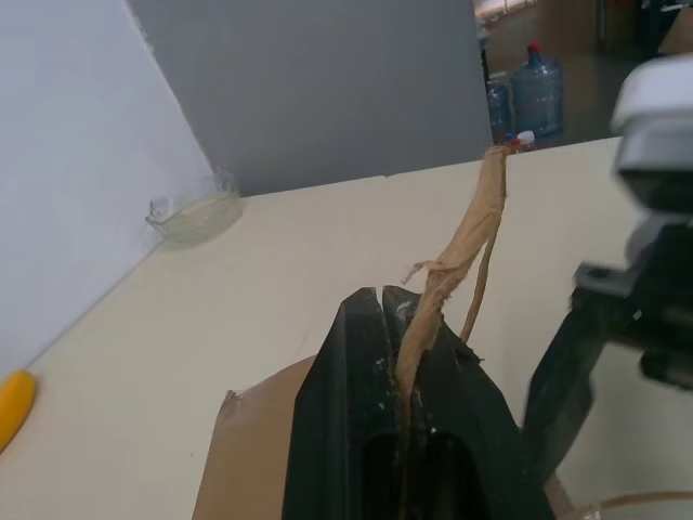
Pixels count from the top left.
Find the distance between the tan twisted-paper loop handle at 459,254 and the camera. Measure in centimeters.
6.9 centimeters.
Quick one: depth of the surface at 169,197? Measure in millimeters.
842 millimeters.
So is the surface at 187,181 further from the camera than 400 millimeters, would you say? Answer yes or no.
Yes.
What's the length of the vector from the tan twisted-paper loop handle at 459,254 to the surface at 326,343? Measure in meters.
0.026 meters.
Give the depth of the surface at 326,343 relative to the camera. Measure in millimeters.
73 millimeters.
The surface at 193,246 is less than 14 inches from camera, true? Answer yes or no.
No.
